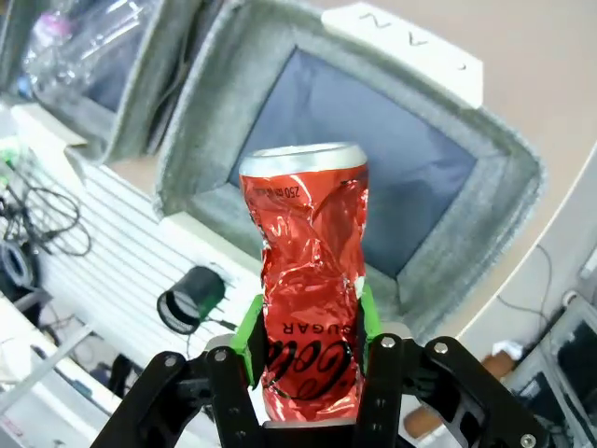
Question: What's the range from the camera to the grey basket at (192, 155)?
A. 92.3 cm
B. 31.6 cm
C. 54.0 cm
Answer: B. 31.6 cm

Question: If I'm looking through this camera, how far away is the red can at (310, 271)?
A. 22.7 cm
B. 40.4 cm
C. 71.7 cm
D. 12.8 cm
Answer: D. 12.8 cm

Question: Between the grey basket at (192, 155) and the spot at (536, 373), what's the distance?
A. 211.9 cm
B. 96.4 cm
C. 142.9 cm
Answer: C. 142.9 cm

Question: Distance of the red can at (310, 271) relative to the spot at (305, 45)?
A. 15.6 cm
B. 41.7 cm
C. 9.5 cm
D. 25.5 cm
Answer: D. 25.5 cm

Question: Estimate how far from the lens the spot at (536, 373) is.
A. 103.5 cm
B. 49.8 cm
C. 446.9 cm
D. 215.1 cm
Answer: A. 103.5 cm

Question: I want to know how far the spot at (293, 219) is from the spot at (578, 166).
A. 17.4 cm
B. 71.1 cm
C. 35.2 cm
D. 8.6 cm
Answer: C. 35.2 cm

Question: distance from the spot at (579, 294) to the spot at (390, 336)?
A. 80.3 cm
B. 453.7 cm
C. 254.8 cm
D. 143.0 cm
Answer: D. 143.0 cm

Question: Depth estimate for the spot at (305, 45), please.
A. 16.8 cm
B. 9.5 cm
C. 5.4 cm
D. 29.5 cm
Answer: D. 29.5 cm

